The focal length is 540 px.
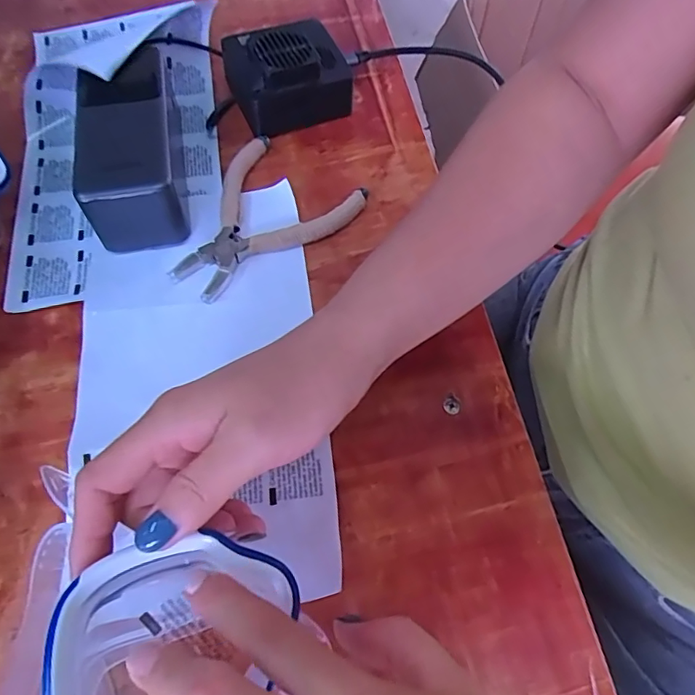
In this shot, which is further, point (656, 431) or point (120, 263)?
point (120, 263)

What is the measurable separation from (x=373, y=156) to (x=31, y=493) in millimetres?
297

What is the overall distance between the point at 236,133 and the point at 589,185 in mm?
246

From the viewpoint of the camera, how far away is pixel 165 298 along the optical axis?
0.319 m

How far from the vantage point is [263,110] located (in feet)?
1.208

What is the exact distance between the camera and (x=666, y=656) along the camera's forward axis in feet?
1.108

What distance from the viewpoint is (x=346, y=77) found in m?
0.375

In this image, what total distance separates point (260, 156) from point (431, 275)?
0.648 feet

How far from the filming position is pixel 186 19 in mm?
396

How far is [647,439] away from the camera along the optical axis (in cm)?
27.5

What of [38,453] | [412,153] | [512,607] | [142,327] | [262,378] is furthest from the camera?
[412,153]

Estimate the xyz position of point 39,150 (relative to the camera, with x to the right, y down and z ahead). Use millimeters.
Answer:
(-218, -139, 376)

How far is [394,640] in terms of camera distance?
189mm

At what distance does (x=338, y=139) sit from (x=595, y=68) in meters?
0.181

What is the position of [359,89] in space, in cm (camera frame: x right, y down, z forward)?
(1.0, -20.1, 41.9)

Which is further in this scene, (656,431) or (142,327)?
(142,327)

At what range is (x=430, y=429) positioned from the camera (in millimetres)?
291

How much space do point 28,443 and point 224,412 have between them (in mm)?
150

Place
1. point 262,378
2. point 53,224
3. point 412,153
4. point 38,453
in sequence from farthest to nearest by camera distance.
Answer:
point 412,153
point 53,224
point 38,453
point 262,378

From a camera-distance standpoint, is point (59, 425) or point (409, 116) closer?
point (59, 425)

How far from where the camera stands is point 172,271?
323 mm

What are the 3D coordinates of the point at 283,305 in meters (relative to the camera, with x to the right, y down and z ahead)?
(-0.040, -0.026, 0.336)

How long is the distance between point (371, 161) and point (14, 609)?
1.090 ft
